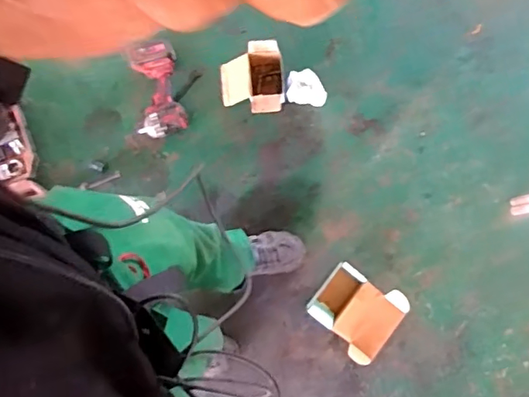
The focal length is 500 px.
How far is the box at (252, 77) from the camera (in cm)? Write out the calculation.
Opposite edges: (252, 41), (253, 113)
True span across the view ≈ 20.5 cm
Span in pixels = √((253 - 252)² + (113 - 41)²) = 72 px
Depth = focal length · true span / span in pixels = 500 · 20.5 / 72 = 142.4 cm
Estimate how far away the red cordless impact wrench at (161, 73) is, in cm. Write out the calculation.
Opposite edges: (146, 43), (165, 137)
True span across the view ≈ 26.7 cm
Span in pixels = √((165 - 146)² + (137 - 43)²) = 96 px
Depth = focal length · true span / span in pixels = 500 · 26.7 / 96 = 139.1 cm
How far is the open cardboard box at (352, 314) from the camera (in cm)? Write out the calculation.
Opposite edges: (321, 285), (391, 337)
True span across the view ≈ 23.2 cm
Span in pixels = √((391 - 321)² + (337 - 285)²) = 87 px
Depth = focal length · true span / span in pixels = 500 · 23.2 / 87 = 133.3 cm
